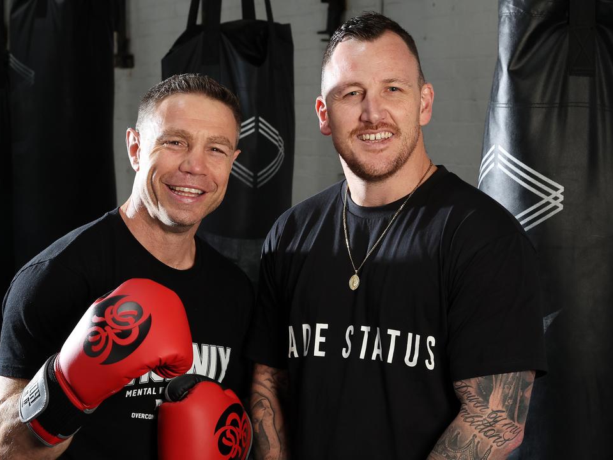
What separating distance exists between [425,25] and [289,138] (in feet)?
2.89

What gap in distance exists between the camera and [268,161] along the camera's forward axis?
2780 mm

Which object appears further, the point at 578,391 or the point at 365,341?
the point at 578,391

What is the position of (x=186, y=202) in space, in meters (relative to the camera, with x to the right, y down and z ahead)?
(-0.25, -0.06, 1.64)

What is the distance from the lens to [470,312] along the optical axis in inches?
57.4

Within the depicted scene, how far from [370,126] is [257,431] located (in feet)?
2.31

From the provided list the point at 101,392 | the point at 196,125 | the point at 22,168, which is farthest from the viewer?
the point at 22,168

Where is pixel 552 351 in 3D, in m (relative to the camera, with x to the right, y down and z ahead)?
(0.59, 0.29, 1.92)

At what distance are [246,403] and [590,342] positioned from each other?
886 mm

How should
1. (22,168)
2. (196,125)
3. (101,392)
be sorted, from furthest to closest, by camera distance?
1. (22,168)
2. (196,125)
3. (101,392)

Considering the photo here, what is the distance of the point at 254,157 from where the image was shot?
2742 mm

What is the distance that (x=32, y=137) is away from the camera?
9.75ft

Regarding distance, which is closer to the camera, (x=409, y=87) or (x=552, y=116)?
(x=409, y=87)

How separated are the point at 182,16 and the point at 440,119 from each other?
6.23ft

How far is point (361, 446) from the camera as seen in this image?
153cm

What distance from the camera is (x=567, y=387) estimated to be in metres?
1.92

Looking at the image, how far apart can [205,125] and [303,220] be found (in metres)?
0.31

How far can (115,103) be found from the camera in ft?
15.8

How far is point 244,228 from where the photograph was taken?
2.74 m

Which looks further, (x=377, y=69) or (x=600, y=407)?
(x=600, y=407)

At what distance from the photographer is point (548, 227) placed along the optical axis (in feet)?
6.26

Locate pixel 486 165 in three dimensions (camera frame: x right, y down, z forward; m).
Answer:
(0.46, -0.16, 2.01)

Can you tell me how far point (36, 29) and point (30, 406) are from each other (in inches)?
78.4
